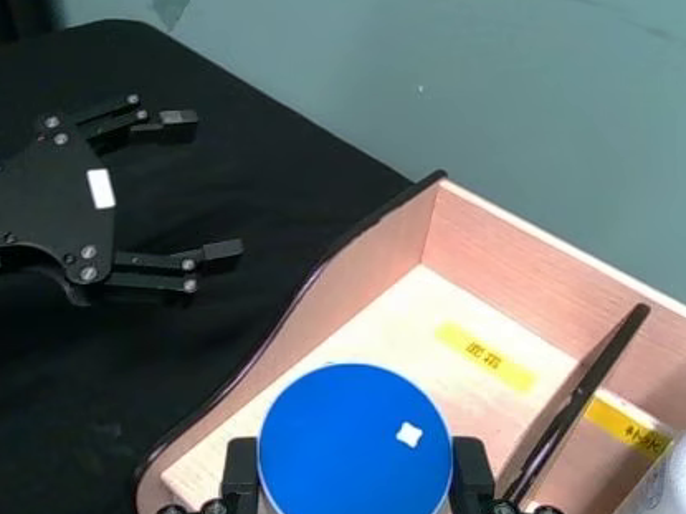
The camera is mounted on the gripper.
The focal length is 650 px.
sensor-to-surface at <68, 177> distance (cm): 28
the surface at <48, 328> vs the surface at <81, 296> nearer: surface at <81, 296>
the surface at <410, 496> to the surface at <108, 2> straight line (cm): 80
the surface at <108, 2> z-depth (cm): 79
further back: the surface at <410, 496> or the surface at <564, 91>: surface at <564, 91>
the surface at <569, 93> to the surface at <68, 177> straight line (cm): 32
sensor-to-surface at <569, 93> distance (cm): 43
